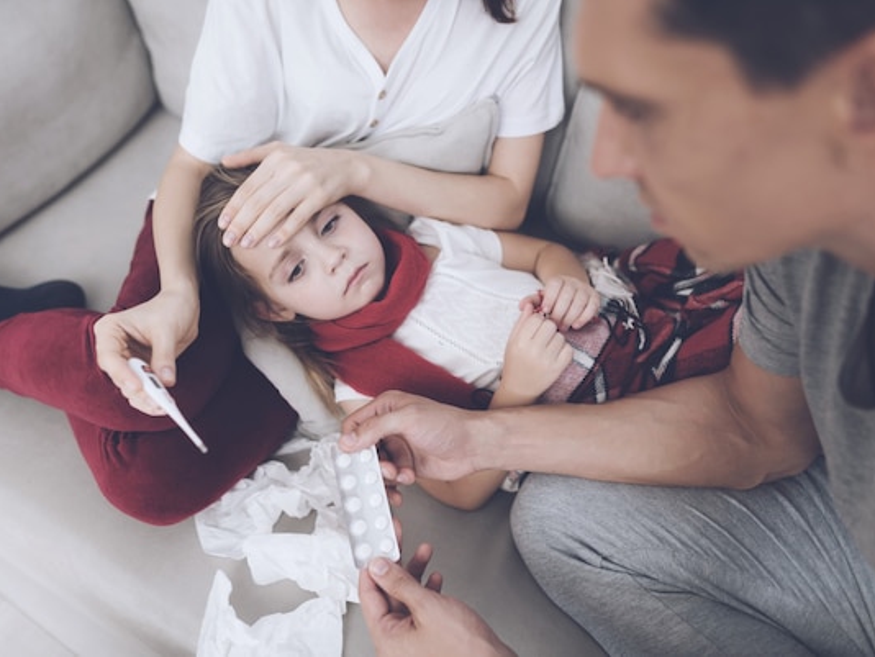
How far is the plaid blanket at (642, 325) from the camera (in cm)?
112.4
